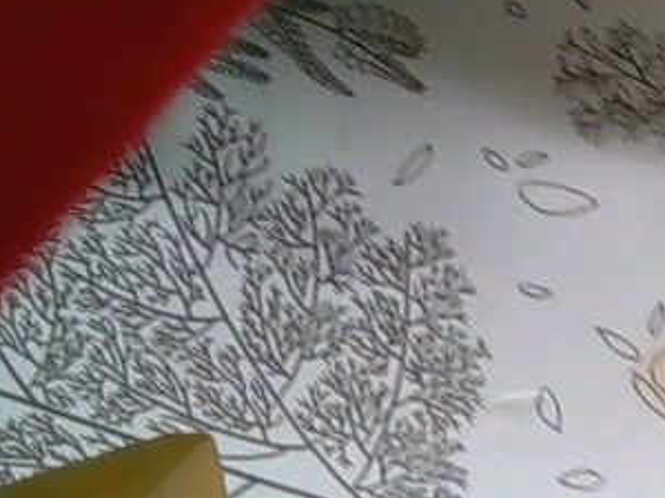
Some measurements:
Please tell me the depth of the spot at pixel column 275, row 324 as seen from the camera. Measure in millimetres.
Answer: ~133 millimeters
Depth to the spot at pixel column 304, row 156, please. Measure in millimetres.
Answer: ~127 millimeters
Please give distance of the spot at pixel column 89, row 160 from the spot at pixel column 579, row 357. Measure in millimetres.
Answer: ~77 millimeters
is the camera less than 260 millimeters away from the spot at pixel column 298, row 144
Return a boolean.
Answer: true
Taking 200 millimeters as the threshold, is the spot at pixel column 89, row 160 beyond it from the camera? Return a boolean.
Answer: false
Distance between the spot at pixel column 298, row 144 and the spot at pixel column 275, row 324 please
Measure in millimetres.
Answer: ~27 millimeters
